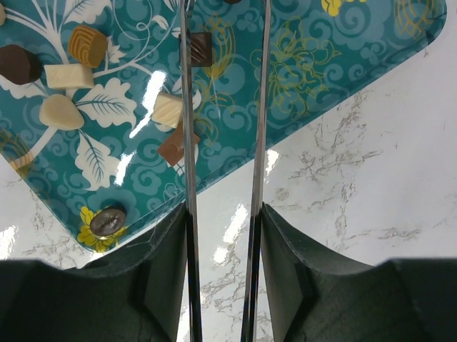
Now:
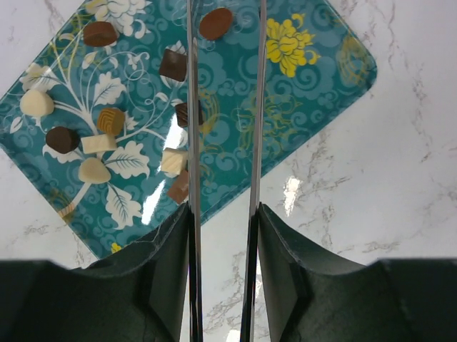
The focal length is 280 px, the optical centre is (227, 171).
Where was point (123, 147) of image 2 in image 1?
[102, 85]
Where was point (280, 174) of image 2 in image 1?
[300, 141]
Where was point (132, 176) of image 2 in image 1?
[112, 125]
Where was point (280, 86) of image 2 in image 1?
[318, 27]
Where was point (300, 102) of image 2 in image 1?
[339, 51]
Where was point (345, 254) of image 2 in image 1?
[359, 239]
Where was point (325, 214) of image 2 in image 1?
[345, 193]
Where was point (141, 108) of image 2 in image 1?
[130, 34]
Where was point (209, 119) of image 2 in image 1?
[221, 60]
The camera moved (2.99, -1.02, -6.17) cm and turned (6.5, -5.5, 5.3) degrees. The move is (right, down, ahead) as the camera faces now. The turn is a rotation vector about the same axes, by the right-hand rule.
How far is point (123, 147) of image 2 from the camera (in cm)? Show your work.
In image 1: (102, 85)
Lens distortion: small
With the camera's turn undone = (102, 85) rotated by (-6.5, 5.5, -5.3) degrees = (130, 131)
Parallax in y = 131 − 147 = -16 px
Pixels from centre = 131 − 171 = -40 px
Depth = (focal length × move down − pixels from centre × move ahead) ÷ parallax = (280 × (-1.02) − (-40) × (-6.17)) ÷ (-16) = (-285.6 − 246.8) ÷ (-16) = -532.4 ÷ (-16) = 33.3 cm
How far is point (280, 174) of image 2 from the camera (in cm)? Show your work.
In image 1: (300, 141)
Lens distortion: small
With the camera's turn undone = (300, 141) rotated by (-6.5, 5.5, -5.3) degrees = (327, 164)
Parallax in x = 327 − 280 = 47 px
Pixels from centre = 327 − 227 = 100 px
Depth = (focal length × move right − pixels from centre × move ahead) ÷ parallax = (280 × 2.99 − 100 × (-6.17)) ÷ 47 = (837.2 − (-617)) ÷ 47 = 1454.2 ÷ 47 = 30.9 cm
